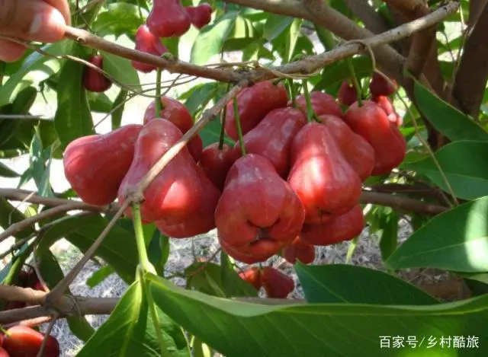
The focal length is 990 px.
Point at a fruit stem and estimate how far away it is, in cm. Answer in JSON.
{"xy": [141, 240], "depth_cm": 47.0}
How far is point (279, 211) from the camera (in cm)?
53.9
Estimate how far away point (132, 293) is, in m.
0.49
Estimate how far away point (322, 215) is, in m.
0.58
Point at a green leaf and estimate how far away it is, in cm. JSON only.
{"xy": [357, 285], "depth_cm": 58.8}
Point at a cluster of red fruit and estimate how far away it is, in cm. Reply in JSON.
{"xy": [252, 184], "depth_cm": 54.2}
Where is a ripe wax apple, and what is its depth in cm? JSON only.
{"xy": [171, 185], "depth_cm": 52.1}
